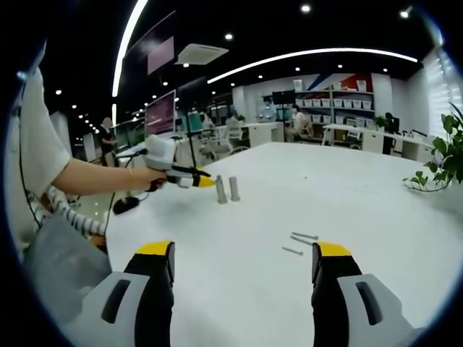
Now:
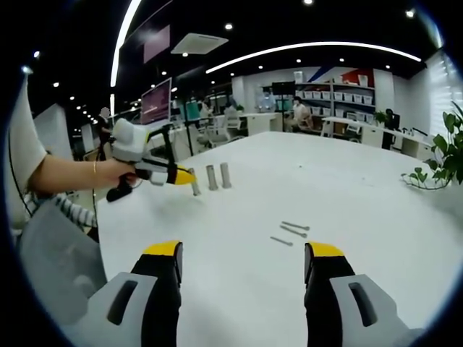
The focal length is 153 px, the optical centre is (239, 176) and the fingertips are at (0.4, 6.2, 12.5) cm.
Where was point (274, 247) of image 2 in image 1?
[284, 257]
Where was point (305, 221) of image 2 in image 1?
[314, 231]
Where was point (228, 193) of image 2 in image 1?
[237, 206]
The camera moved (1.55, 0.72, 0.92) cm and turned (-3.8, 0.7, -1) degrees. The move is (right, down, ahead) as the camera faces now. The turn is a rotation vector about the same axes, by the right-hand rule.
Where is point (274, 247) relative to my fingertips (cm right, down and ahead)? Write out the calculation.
In image 1: (284, 257)
Lens distortion: too large to triangulate
Depth by eye ≈ 21.6 cm
Right of the camera ≈ 5.5 cm
Down from the camera ≈ 11.0 cm
Offset = (right, down, depth) − fingertips = (5.5, 11.0, 21.6) − (0.4, 6.2, 12.5) = (5.1, 4.8, 9.1) cm
Between the fingers? no
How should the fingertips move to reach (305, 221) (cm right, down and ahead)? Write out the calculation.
In image 1: (314, 231)
Lens distortion: too large to triangulate
Depth by eye ≈ 25.6 cm
Right of the camera ≈ 12.3 cm
Down from the camera ≈ 8.3 cm
Offset = (right, down, depth) − fingertips = (12.3, 8.3, 25.6) − (0.4, 6.2, 12.5) = (11.9, 2.1, 13.1) cm
Between the fingers? no
